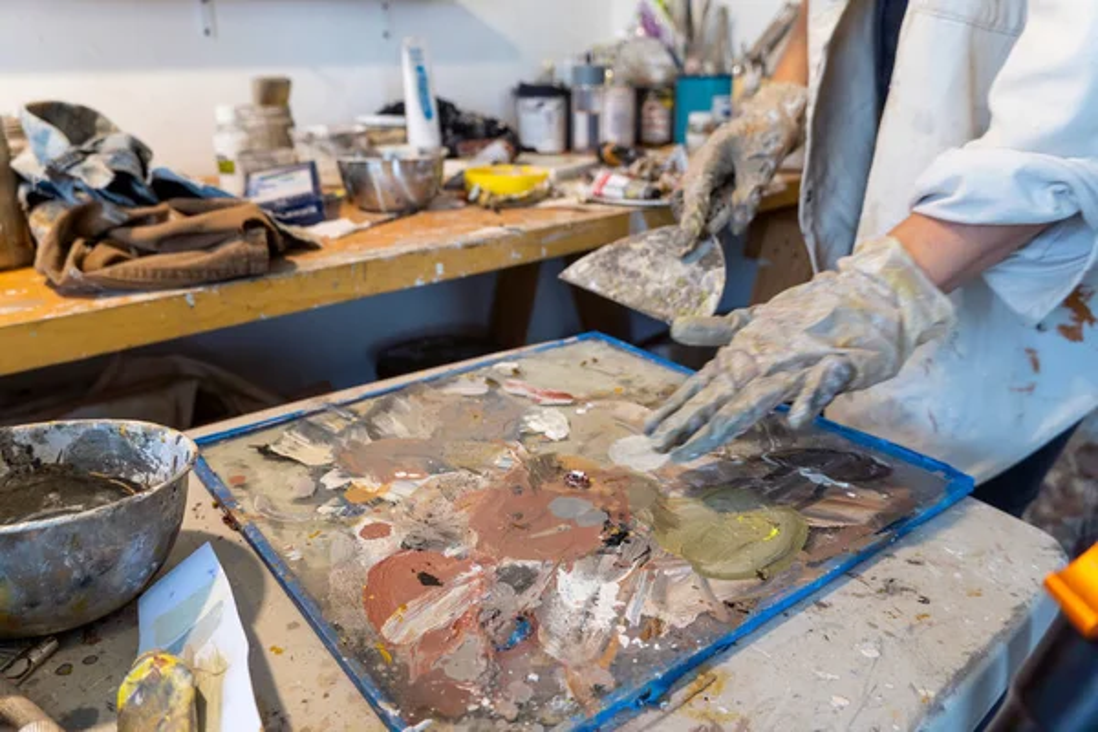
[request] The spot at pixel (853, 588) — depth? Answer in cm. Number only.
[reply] 76.7
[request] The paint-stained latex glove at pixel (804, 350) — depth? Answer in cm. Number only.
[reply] 85.1
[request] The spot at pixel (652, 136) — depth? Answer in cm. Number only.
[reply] 178.1
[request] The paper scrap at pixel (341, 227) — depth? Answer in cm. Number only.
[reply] 129.3
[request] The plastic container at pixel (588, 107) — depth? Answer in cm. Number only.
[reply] 171.1
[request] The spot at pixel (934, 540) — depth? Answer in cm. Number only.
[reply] 80.9
